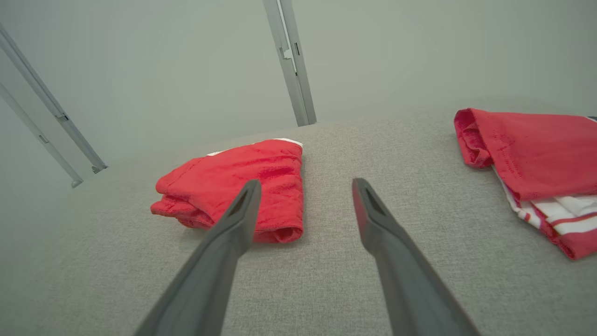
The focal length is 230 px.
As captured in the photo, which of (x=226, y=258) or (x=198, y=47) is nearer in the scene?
(x=226, y=258)

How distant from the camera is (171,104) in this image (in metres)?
0.865

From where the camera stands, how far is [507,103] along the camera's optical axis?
38.6 cm

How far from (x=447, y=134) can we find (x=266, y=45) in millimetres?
584

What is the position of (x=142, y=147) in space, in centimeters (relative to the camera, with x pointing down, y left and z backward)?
(-8.9, 68.6, -100.7)

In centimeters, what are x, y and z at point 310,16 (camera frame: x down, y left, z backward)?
(-43.2, -3.8, -65.2)

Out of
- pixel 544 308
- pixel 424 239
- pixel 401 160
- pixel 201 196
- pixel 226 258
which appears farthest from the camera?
pixel 401 160

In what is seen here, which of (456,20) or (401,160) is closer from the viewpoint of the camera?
(401,160)

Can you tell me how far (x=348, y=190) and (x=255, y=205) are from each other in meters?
0.196

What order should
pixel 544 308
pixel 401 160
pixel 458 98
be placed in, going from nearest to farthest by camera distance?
pixel 544 308, pixel 401 160, pixel 458 98

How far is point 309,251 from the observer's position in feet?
0.741

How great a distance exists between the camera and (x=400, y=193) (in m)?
0.254

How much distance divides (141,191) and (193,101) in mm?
523

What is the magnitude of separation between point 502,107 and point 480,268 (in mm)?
329

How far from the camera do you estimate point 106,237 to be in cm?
32.9

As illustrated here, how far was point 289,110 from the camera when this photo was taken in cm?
80.6

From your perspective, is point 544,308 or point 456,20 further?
point 456,20

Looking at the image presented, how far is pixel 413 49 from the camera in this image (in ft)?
2.137

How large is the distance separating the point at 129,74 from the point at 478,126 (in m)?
1.040

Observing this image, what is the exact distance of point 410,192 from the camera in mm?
253

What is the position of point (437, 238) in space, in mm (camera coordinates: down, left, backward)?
(64, -125, -204)

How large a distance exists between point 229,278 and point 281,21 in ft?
2.471

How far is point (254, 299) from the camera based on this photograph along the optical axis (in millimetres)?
204
